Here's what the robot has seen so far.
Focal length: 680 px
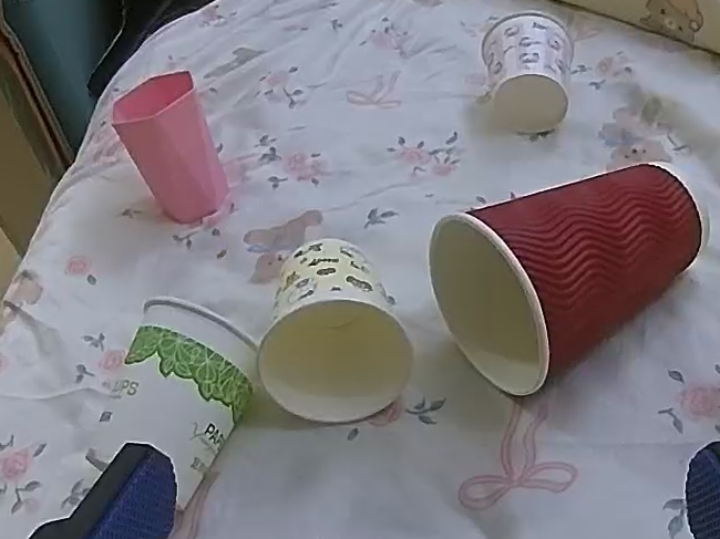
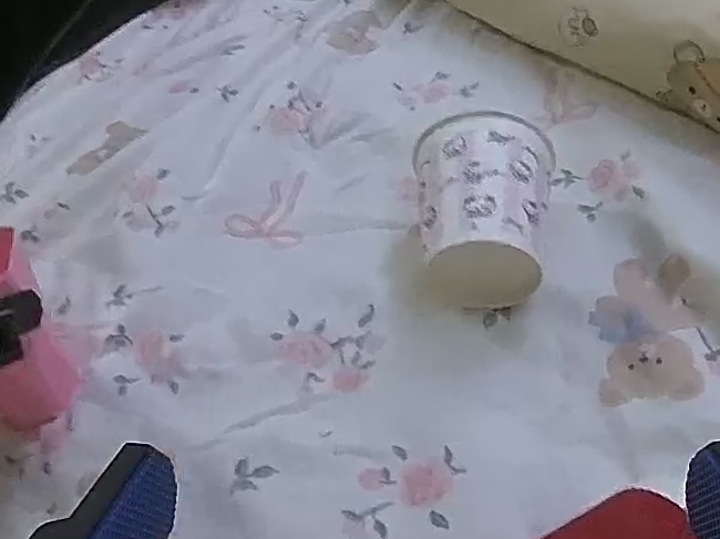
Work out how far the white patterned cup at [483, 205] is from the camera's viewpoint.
Around 28.6 cm
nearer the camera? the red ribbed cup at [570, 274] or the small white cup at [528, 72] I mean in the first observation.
The red ribbed cup
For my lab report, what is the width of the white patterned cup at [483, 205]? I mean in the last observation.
Around 5.7 cm
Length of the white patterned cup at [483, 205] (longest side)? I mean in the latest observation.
Around 9.0 cm
